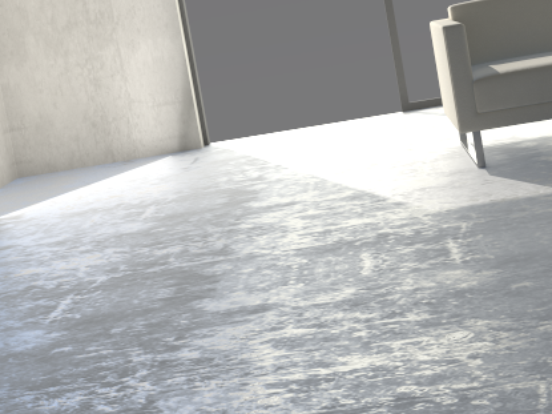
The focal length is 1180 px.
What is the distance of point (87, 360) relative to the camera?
9.84 feet

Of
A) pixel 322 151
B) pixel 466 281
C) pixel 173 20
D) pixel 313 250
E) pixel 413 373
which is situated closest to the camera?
pixel 413 373

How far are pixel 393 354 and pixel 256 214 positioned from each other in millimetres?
2059

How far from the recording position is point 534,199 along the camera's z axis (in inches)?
160

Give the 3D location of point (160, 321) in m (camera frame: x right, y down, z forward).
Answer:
(-0.32, 0.31, 3.26)

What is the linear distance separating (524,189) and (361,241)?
2.44ft

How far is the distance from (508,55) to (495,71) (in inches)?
22.1

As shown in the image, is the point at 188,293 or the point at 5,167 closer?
the point at 188,293

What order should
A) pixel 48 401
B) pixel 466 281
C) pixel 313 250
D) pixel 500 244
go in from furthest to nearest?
pixel 313 250, pixel 500 244, pixel 466 281, pixel 48 401

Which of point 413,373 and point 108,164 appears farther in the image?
point 108,164

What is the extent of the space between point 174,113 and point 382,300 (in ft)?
14.3

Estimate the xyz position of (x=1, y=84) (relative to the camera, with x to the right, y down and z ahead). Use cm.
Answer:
(-173, -77, 731)

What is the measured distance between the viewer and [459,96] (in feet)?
15.7

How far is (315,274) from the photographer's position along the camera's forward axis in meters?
3.50

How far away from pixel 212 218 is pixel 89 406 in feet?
7.05

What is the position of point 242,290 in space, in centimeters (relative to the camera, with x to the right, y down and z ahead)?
(-10, 24, 345)

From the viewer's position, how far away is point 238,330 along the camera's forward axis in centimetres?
304

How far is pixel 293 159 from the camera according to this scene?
6.08 meters

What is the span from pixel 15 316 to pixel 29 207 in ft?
8.03

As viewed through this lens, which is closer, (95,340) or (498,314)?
(498,314)

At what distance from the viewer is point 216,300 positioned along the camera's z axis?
3.39m

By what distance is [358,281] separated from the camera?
3336 millimetres

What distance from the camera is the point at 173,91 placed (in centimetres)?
725
